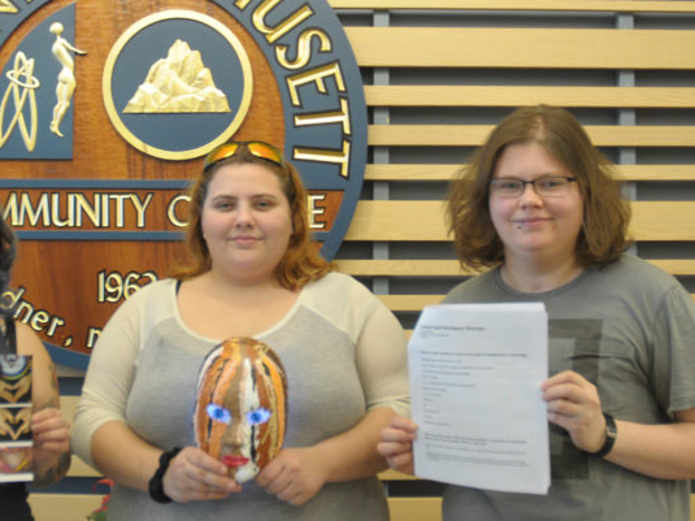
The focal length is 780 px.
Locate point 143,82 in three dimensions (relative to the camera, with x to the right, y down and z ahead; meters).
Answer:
(-0.75, -0.65, 2.79)

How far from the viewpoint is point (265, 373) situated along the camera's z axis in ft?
5.19

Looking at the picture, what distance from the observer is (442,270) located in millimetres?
3000

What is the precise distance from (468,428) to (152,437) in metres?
0.68

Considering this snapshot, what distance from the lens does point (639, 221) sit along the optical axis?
10.2ft

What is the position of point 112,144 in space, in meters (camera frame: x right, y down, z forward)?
(-0.86, -0.42, 2.77)

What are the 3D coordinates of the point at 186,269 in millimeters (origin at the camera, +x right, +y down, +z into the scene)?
(-396, 23, 1889)

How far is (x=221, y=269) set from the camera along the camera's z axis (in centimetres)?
182

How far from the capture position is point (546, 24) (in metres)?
3.13

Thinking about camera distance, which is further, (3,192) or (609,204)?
(3,192)

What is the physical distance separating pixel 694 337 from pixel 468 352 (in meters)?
0.43

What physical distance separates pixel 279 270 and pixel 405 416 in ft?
1.45

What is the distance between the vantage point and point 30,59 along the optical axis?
9.00 ft

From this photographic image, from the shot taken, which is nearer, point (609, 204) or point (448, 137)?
point (609, 204)

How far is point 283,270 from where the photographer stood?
73.4 inches

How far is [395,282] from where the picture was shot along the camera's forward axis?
3.04 m

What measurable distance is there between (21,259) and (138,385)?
127 cm

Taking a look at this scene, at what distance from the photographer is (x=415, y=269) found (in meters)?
2.99

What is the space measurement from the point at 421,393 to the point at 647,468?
43 cm

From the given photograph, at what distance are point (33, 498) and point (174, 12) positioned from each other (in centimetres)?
187
